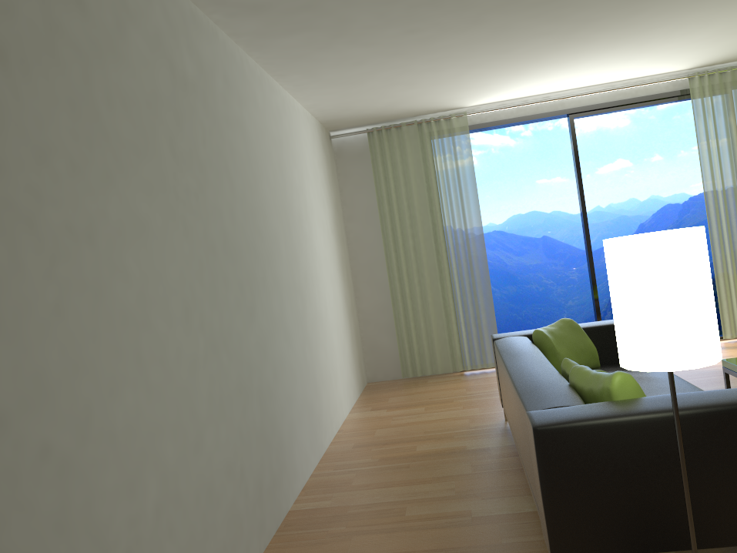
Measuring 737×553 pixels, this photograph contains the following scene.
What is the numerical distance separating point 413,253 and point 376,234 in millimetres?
457

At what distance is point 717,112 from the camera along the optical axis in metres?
6.54

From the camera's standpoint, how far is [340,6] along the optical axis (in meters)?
3.62

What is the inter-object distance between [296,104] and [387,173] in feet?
5.57

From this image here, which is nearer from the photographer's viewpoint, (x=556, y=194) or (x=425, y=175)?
(x=425, y=175)

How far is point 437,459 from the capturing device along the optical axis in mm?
4233

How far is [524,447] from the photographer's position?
308 centimetres

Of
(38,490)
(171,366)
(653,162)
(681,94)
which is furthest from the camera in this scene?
(653,162)

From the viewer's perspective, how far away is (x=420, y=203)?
6902 millimetres

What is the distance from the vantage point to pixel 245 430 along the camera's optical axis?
3181 mm

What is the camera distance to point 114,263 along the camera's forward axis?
217 cm

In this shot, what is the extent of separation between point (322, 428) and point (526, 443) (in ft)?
7.06

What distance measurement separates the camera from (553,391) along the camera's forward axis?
286 centimetres

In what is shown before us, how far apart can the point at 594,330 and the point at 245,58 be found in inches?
112

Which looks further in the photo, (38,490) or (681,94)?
(681,94)

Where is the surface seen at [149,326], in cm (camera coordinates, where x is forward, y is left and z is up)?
(236, 76, -17)

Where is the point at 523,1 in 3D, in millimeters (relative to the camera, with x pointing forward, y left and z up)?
(3965, -898, 1594)

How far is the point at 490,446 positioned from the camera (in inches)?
171

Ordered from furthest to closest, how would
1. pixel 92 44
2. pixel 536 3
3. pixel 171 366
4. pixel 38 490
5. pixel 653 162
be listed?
1. pixel 653 162
2. pixel 536 3
3. pixel 171 366
4. pixel 92 44
5. pixel 38 490

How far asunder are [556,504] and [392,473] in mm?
1820

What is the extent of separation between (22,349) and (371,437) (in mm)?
3554

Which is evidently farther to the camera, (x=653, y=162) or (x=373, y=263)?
(x=653, y=162)

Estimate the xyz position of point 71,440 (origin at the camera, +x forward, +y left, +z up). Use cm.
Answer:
(181, 79, -43)
